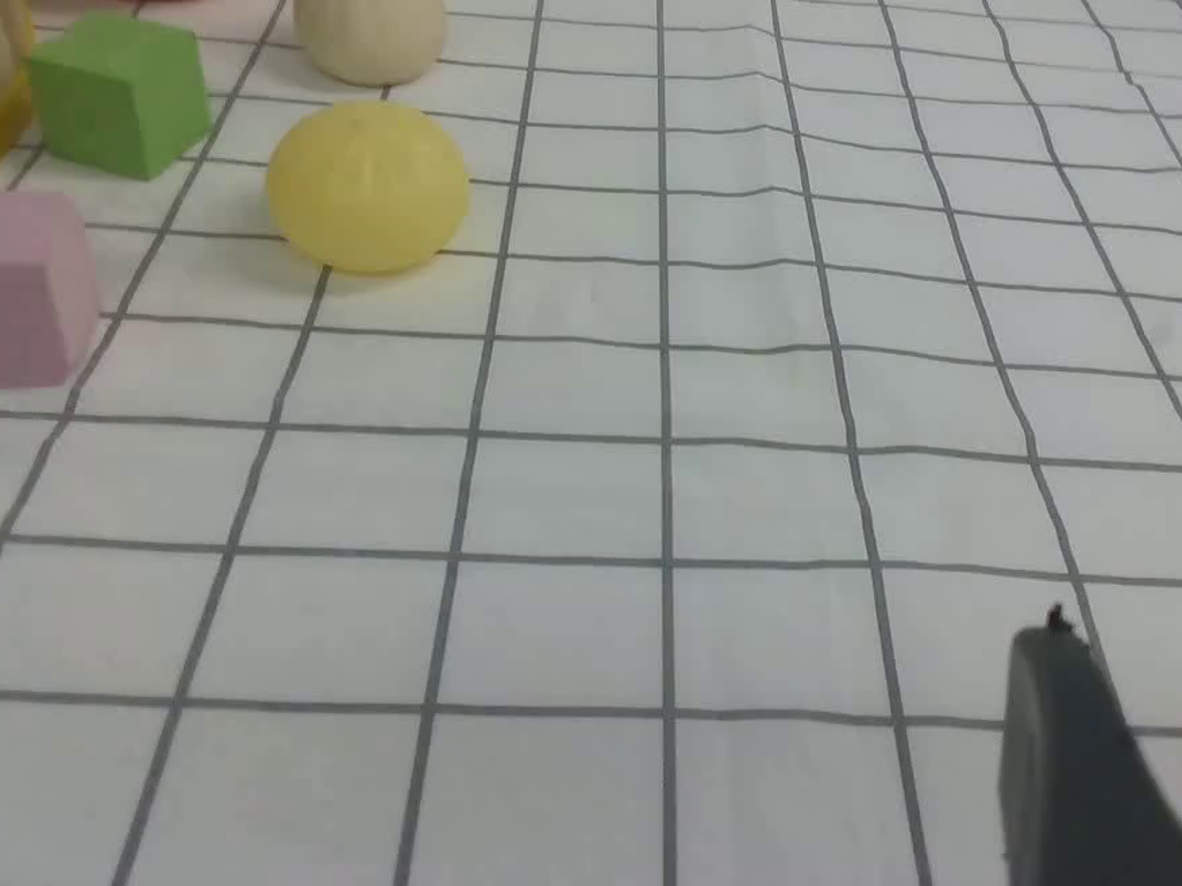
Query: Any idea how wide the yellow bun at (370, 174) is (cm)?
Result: 5.4 cm.
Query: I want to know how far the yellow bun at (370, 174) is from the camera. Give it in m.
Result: 0.333 m.
